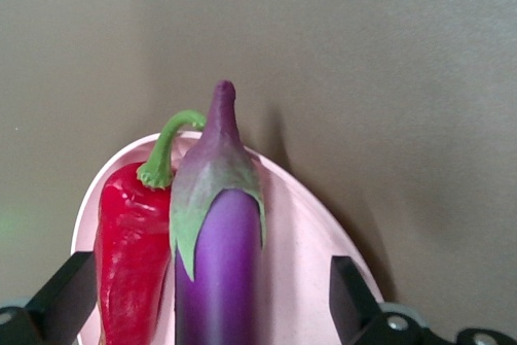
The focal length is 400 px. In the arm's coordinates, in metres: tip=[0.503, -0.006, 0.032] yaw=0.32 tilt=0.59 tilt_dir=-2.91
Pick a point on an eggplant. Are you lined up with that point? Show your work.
Eggplant: at (215, 277)
Spot straight below the gripper: (213, 277)
Offset right in the image ≈ 0.013 m
Offset up in the image ≈ 0.010 m
Image right, in the arm's axes = (cos(yaw), sin(yaw)) = (cos(0.32), sin(0.32)) = (0.949, 0.315)
Image up, in the arm's axes = (-sin(yaw), cos(yaw)) = (-0.315, 0.949)
Move = offset right × image right + offset up × image up = 0.013 × (0.949, 0.315) + 0.010 × (-0.315, 0.949) = (0.009, 0.014) m
Target = tip + move = (0.503, -0.006) + (0.009, 0.014) = (0.512, 0.008) m
Length of the move = √(0.009² + 0.014²) = 0.017 m
Lined up (within 0.02 m)? 0.017 < 0.02, so yes
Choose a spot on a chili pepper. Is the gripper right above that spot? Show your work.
Chili pepper: at (131, 257)
Spot straight below the gripper: (213, 277)
Offset right in the image ≈ -0.058 m
Offset up in the image ≈ -0.005 m (measured in the arm's xy plane; from this camera angle, the point appears above the landing spot)
Image right, in the arm's axes = (cos(yaw), sin(yaw)) = (cos(0.32), sin(0.32)) = (0.949, 0.315)
Image up, in the arm's axes = (-sin(yaw), cos(yaw)) = (-0.315, 0.949)
Move = offset right × image right + offset up × image up = -0.058 × (0.949, 0.315) + (-0.005) × (-0.315, 0.949) = (-0.053, -0.023) m
Target = tip + move = (0.503, -0.006) + (-0.053, -0.023) = (0.450, -0.029) m
Length of the move = √((-0.053)² + (-0.023)²) = 0.058 m
Lined up (within 0.02 m)? 0.058 ≥ 0.02, so no
